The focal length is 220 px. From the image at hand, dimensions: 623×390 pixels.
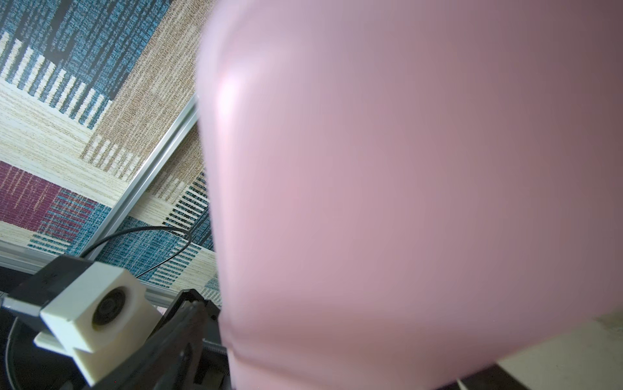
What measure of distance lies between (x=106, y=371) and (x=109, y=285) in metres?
0.07

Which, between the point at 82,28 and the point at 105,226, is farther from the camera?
the point at 105,226

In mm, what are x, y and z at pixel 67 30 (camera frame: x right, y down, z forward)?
(-386, -243, 350)

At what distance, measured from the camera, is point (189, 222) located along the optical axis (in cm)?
57.5

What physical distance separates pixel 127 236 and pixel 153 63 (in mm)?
389

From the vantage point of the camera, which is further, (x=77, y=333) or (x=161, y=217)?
(x=161, y=217)

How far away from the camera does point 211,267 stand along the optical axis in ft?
2.20

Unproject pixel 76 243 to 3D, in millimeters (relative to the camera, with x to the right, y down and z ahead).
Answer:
(-548, 110, 517)

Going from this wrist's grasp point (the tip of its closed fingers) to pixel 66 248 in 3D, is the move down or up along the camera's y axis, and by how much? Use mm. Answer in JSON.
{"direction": "down", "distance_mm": 72}

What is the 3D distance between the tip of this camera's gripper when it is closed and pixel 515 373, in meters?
0.31

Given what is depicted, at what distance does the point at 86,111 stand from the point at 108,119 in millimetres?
33

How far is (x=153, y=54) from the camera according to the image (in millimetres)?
393

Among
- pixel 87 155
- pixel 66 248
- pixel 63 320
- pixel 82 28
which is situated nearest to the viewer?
pixel 63 320

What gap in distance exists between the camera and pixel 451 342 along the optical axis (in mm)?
64

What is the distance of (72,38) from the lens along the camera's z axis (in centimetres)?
35.5

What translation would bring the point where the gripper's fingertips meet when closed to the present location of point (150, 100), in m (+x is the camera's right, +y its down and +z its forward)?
(-0.306, -0.217, 0.329)

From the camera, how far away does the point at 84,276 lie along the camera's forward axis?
4.55 inches

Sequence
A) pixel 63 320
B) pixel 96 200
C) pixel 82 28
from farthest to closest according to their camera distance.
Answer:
pixel 96 200 → pixel 82 28 → pixel 63 320

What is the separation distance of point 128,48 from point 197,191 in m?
0.28

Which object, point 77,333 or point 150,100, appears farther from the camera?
point 150,100

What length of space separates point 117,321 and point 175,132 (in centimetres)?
39.8

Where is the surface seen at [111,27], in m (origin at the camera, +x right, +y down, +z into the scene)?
(-0.325, -0.256, 0.362)

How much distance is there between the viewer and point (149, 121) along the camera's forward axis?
44.1 centimetres

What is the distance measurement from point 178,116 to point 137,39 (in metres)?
0.13

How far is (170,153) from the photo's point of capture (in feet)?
1.49

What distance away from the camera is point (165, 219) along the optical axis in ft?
1.81

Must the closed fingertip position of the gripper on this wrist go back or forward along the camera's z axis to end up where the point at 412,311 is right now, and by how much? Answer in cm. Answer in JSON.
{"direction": "back", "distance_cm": 3.3}
